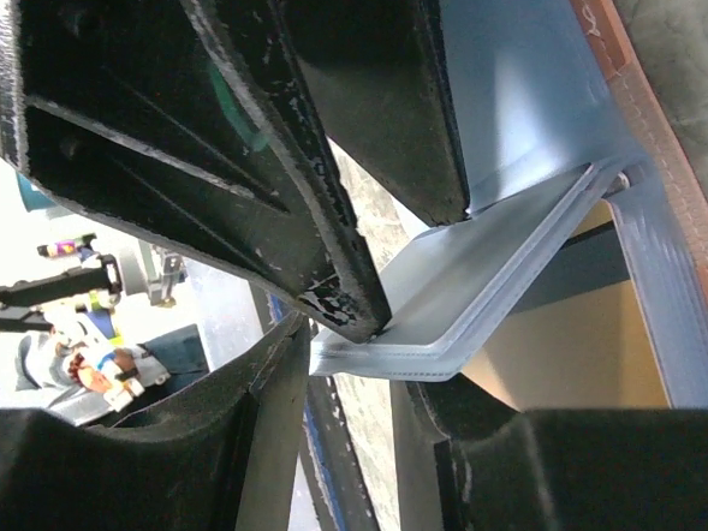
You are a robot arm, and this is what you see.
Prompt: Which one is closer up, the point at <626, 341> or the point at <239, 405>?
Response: The point at <239, 405>.

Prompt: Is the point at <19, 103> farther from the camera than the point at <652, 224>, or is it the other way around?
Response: The point at <652, 224>.

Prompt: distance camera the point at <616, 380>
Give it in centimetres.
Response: 13.0 centimetres.

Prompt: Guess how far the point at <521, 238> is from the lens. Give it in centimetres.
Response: 10.8 centimetres.

